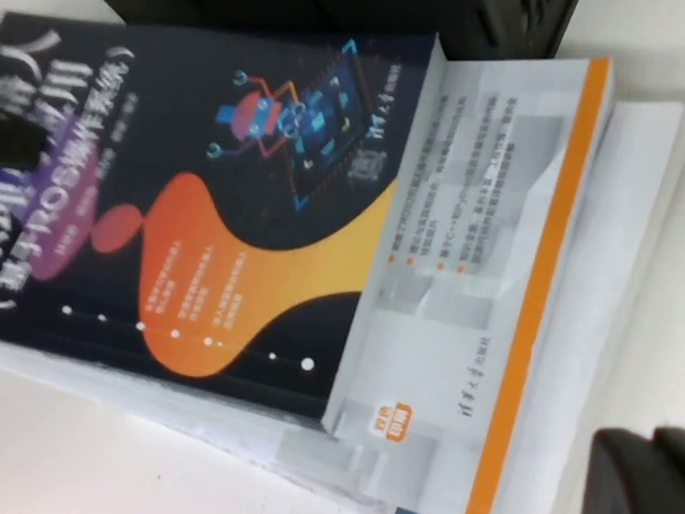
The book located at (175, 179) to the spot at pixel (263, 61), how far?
7.0 centimetres.
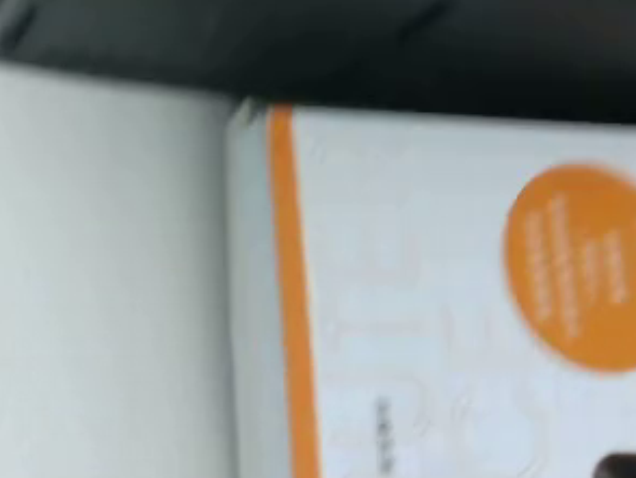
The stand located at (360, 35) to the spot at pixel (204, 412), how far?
9.9 centimetres.
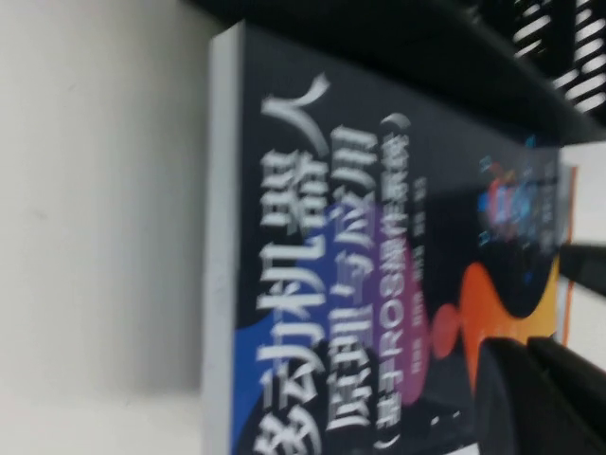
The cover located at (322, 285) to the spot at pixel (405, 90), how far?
10.4 centimetres.
